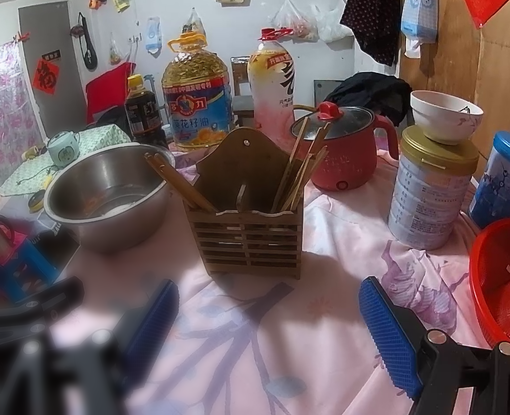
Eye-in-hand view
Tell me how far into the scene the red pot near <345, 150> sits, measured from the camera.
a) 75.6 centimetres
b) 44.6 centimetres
b
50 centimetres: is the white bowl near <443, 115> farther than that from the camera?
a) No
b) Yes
a
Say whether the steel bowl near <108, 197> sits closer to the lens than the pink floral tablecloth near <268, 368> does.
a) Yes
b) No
b
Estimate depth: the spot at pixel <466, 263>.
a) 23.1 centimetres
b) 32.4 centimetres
b
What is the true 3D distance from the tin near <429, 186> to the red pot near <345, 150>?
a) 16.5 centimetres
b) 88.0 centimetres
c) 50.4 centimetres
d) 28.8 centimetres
a
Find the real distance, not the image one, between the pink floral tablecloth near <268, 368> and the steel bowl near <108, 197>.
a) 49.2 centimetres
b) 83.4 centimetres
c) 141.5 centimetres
a
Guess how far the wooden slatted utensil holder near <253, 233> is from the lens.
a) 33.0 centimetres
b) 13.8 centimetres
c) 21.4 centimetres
a
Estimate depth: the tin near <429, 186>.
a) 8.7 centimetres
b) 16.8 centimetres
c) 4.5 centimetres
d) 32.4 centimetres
d
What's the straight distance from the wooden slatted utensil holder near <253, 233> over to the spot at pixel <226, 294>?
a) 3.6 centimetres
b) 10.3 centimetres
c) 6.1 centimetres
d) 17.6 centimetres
b
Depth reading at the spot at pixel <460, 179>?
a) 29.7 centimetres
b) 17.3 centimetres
a
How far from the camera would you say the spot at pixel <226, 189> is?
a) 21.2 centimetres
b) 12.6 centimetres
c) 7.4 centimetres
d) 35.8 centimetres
d
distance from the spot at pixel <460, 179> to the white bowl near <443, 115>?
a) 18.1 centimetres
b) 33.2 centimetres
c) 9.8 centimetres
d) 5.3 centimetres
c
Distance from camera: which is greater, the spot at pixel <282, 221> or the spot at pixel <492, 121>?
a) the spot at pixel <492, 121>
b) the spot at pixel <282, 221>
a
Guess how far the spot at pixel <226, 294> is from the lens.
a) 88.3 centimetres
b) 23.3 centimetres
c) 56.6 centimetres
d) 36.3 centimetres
d
